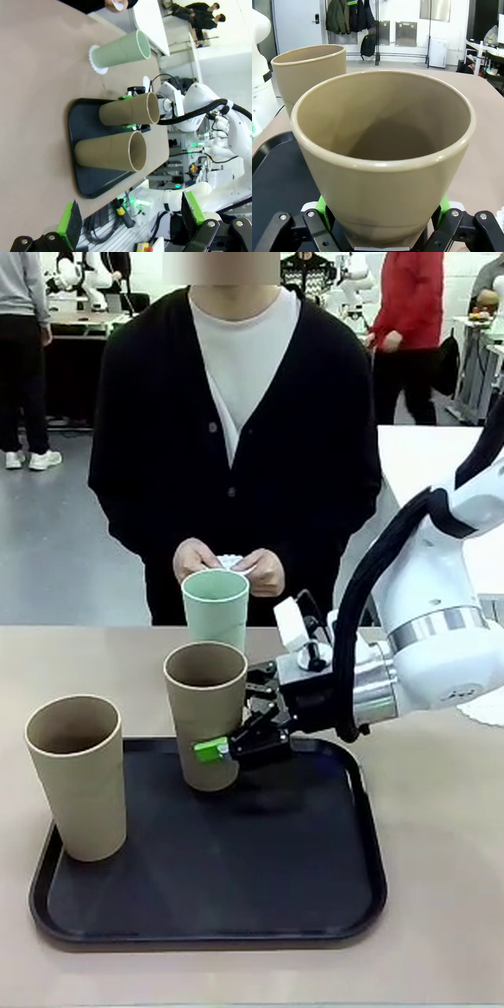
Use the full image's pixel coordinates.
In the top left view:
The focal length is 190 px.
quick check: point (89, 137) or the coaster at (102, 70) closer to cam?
point (89, 137)
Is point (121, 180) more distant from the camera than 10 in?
yes
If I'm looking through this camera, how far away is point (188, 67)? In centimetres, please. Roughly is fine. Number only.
346
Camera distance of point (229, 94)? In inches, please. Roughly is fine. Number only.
165
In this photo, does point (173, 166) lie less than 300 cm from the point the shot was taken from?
yes
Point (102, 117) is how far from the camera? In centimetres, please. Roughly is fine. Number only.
54
